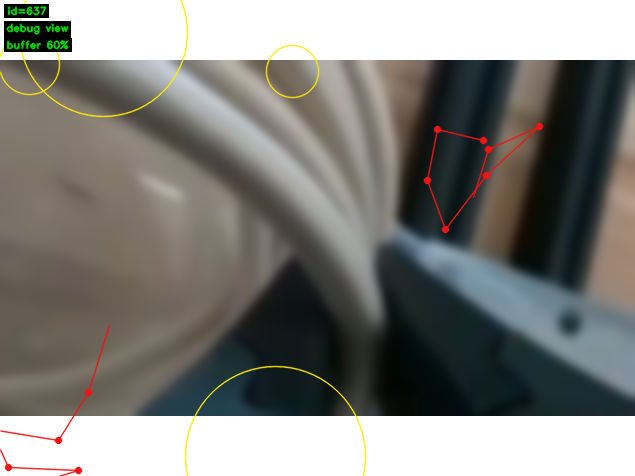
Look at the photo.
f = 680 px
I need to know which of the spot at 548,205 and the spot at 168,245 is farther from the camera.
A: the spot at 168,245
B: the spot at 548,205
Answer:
B
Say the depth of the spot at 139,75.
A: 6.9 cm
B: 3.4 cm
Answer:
A
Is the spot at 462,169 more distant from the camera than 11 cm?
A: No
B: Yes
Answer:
B
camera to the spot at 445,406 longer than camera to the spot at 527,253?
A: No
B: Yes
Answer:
A
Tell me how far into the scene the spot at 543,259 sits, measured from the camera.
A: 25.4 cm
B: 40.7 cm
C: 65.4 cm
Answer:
A
